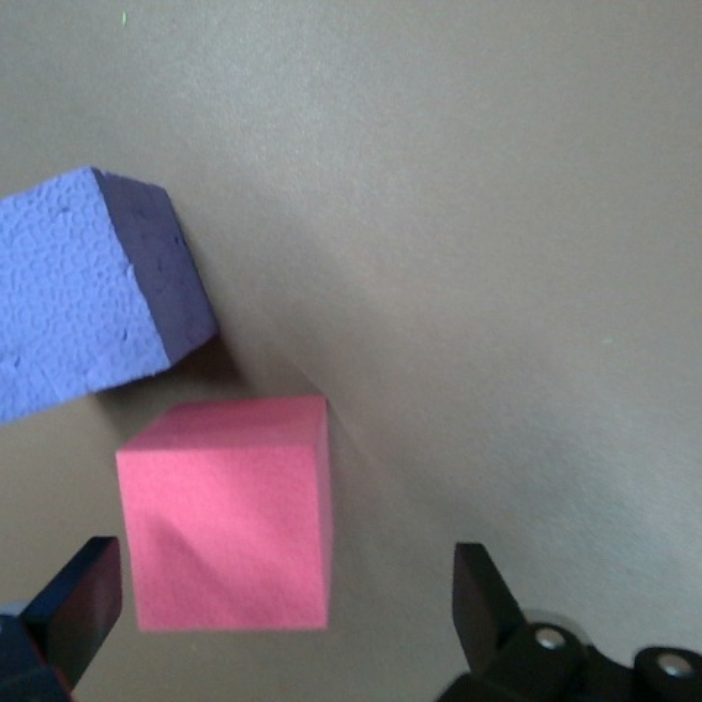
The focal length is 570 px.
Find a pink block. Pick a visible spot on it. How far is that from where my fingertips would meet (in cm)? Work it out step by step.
Where the fingertips would meet: at (287, 571), depth: about 16.4 cm
Pink block: at (225, 493), depth: about 16.6 cm
Ahead = object depth - fingertip depth = 16.6 - 16.4 = 0.2 cm
Right of the fingertips: about -1.8 cm
Down from the fingertips: about -2.2 cm
Total distance = sqrt(ahead^2 + right^2 + down^2) = sqrt(0.2^2 + (-1.8)^2 + (-2.2)^2) = 2.8 cm
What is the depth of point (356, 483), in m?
0.224
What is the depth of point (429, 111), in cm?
19.8
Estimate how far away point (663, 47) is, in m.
0.190
